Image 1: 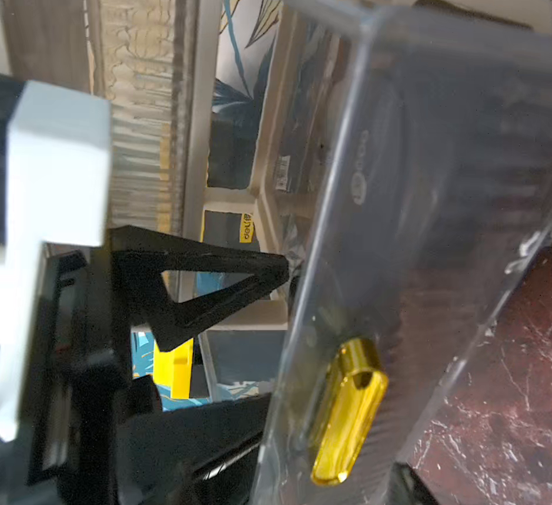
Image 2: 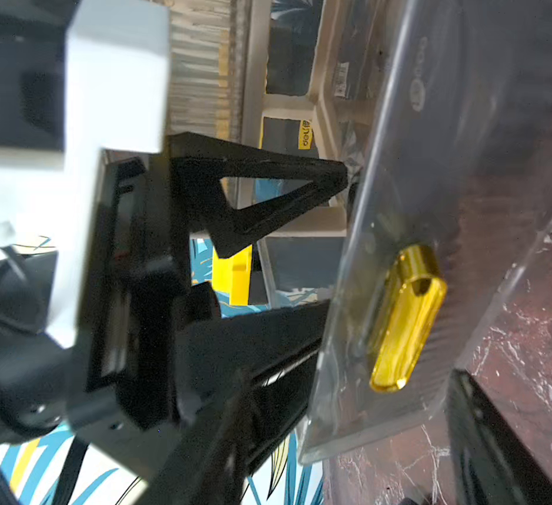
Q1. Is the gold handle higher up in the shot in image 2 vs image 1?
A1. yes

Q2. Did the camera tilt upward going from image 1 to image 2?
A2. no

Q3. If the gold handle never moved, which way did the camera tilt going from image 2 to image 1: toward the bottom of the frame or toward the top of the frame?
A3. toward the top of the frame

